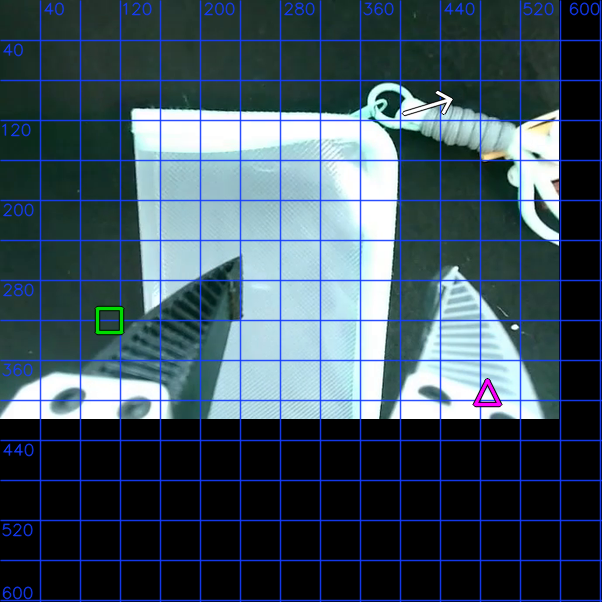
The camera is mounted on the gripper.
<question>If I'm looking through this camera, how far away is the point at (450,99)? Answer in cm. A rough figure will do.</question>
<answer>The camera is 19 centimetres from the point at (450,99).</answer>
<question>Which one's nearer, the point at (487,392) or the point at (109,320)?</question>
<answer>That's the point at (487,392).</answer>
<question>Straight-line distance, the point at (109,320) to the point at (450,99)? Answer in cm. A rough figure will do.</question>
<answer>It comes to 23 centimetres.</answer>
